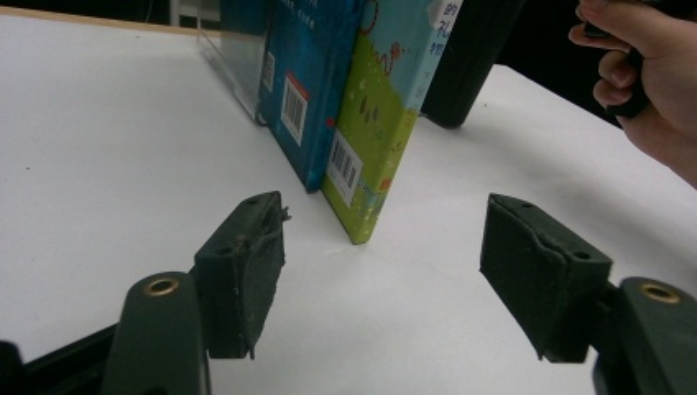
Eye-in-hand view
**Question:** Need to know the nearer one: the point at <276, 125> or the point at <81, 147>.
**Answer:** point at <81, 147>

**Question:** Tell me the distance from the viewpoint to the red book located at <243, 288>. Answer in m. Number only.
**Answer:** Not visible

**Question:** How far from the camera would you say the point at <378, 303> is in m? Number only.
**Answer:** 0.174

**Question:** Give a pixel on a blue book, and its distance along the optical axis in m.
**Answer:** <308, 91>, 0.202 metres

